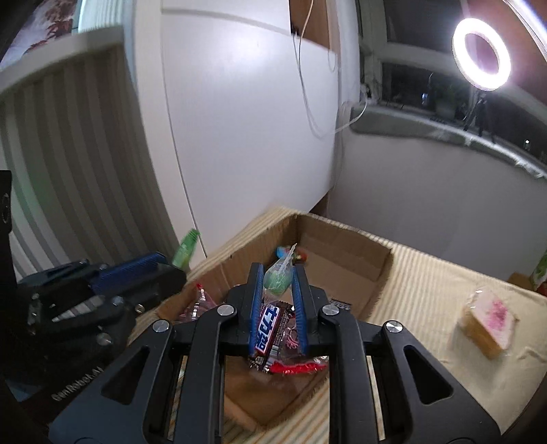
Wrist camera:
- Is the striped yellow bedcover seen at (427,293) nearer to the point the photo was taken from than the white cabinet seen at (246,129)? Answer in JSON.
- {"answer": true}
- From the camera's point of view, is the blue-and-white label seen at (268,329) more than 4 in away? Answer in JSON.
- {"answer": true}
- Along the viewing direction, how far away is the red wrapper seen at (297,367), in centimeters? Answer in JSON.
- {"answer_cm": 16.3}
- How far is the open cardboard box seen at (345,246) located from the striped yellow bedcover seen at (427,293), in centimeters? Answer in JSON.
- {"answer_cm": 15.3}
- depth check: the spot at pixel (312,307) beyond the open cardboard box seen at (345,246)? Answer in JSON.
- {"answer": false}
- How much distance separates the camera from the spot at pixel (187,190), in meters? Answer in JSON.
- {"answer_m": 0.276}
